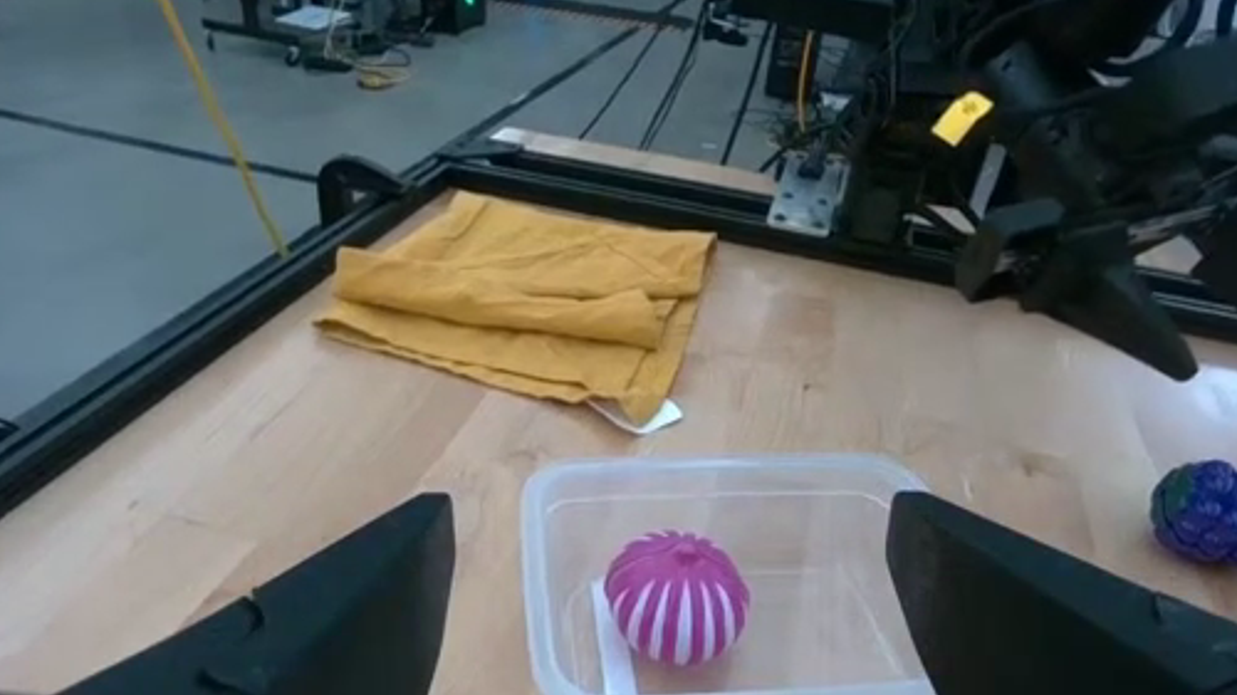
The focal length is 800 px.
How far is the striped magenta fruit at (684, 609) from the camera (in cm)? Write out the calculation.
Physical size ~ 5.3 cm
Edge pixels: (644, 537), (711, 658)
Size in pixels = sqrt((711 - 644)**2 + (658 - 537)**2) = 138 px
Distance from the camera = focal length * physical size / size in pixels = 800 * 5.3 / 138 = 30.7 cm
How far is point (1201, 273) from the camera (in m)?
0.403
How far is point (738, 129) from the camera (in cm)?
355.4
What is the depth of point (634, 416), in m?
0.453
